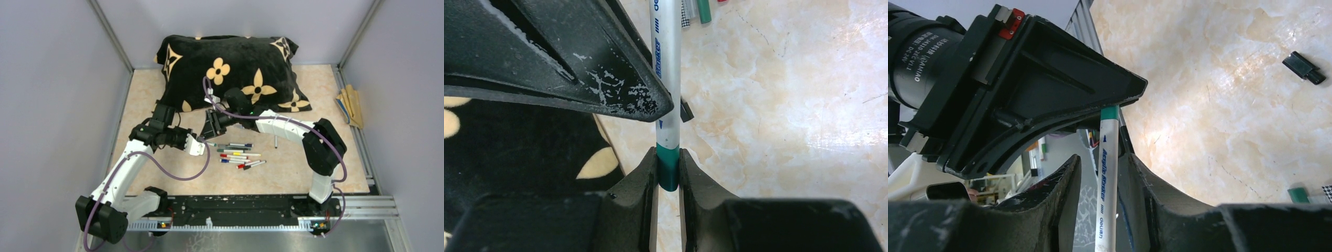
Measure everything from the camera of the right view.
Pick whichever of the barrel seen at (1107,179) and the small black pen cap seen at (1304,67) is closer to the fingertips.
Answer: The barrel.
